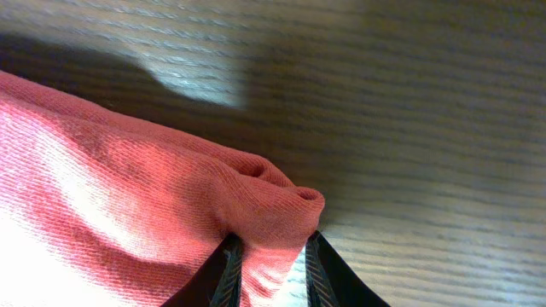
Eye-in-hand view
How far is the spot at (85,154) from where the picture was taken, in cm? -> The depth is 8.0 centimeters.
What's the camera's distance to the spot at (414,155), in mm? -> I'd say 92 millimeters.
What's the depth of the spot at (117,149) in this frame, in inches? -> Roughly 3.2 inches.
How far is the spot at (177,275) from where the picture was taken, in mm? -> It's about 98 millimeters away.
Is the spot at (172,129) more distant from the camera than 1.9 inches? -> yep
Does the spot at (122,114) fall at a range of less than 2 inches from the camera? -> nope
